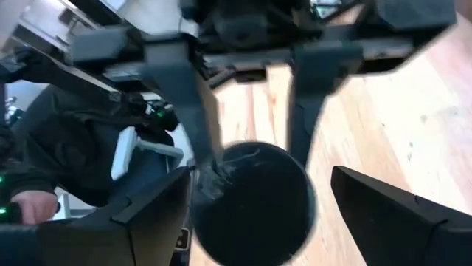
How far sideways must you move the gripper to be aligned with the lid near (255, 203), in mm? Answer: Left: 4mm
